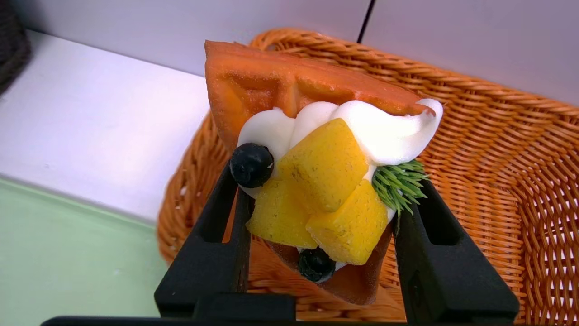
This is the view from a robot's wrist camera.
How far is point (444, 33) from where the picture was taken? Use meters. A rough figure will do. Return JSON. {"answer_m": 0.21}
Please identify which of point (564, 214) and point (201, 116) is nearest the camera. Return JSON. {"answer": "point (564, 214)"}
How far are point (443, 51) and point (347, 202) from each other? Use meters. A rough figure will do. Return JSON. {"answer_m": 0.20}
Please report the distance between the lens and point (86, 108). Use meters. A rough figure will do. Return JSON. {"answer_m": 0.29}
Estimate the distance from the camera to point (347, 202). Use meters. A rough figure will do. Return JSON. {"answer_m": 0.08}
Is point (118, 79) less than 0.13 m from the camera? Return JSON. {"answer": false}
Less than 0.1 m from the camera: is that where point (443, 51) is? Return JSON. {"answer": false}
